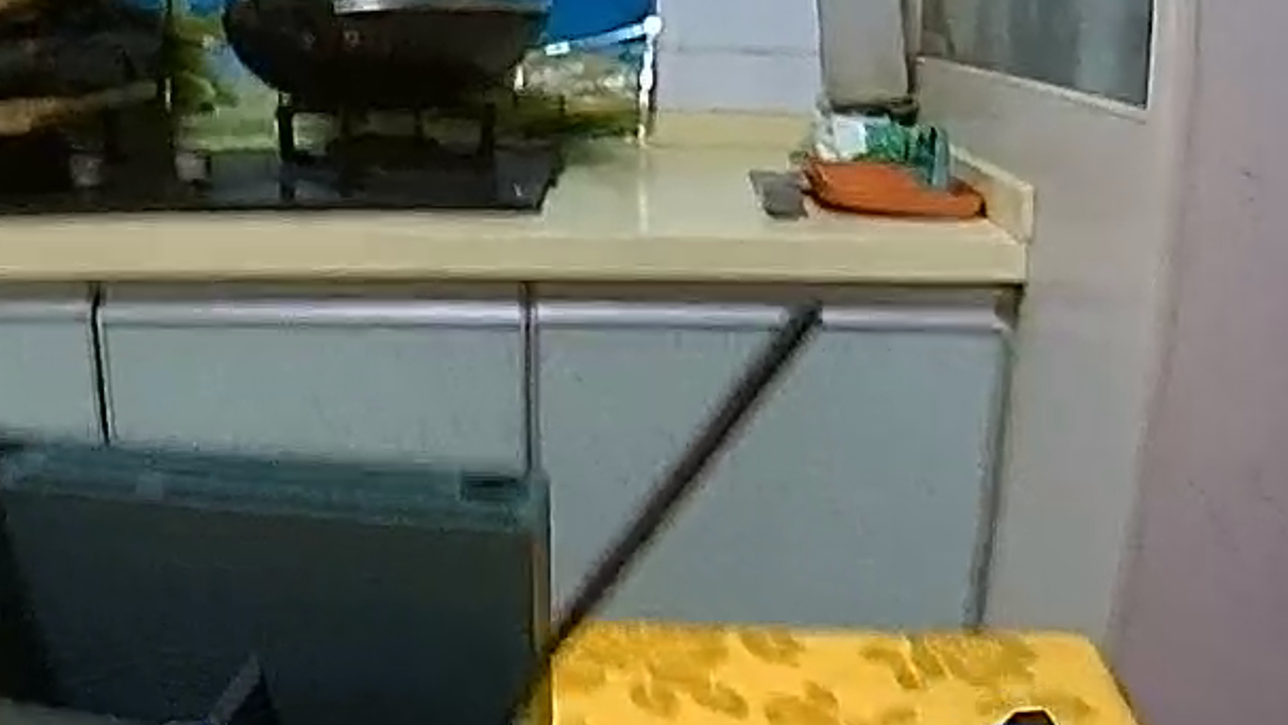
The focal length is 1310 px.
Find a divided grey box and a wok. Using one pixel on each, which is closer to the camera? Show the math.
Divided grey box: pixel (105, 592), depth ≈ 34.2 cm
Wok: pixel (387, 43), depth ≈ 111.1 cm
Compare the depths: 34.2 < 111.1
Closer to the camera: divided grey box
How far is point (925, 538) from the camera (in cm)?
107.3
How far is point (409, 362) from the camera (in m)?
1.030
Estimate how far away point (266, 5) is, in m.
1.091
